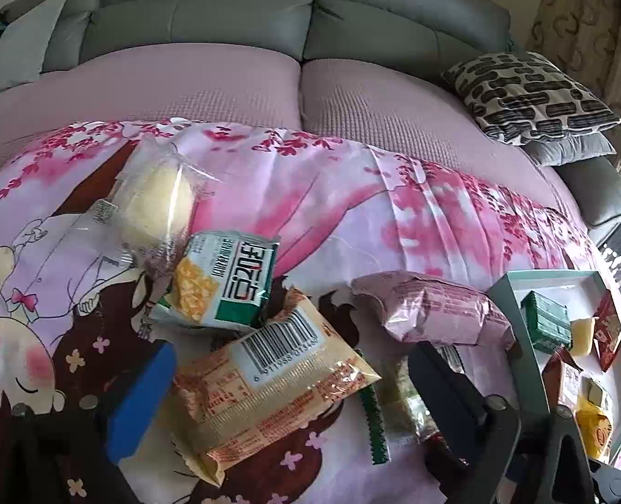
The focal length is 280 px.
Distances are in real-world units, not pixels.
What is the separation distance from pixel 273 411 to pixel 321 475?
0.054 m

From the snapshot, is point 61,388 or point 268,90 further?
point 268,90

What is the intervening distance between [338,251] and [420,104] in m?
0.450

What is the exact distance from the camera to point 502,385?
15.9 cm

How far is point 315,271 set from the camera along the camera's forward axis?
0.189 m

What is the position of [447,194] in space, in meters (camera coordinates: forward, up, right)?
(0.287, 0.065, 0.155)

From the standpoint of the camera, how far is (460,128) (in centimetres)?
44.7

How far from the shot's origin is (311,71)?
24.52 inches

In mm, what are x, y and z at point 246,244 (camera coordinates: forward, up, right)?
(160, 4, -37)

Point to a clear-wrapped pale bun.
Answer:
(157, 203)

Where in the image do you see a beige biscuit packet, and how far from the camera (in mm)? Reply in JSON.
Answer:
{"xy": [272, 379], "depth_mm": 104}

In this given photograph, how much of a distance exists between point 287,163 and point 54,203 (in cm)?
22.1

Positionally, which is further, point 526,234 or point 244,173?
point 526,234

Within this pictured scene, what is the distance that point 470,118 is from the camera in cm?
49.3

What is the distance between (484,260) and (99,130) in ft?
1.474

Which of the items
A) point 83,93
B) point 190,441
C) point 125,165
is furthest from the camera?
point 83,93

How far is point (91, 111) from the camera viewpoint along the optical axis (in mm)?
299

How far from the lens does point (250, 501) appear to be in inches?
3.75

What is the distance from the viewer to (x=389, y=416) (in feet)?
0.422

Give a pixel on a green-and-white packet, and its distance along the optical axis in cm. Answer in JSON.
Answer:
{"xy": [217, 282], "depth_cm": 14.1}
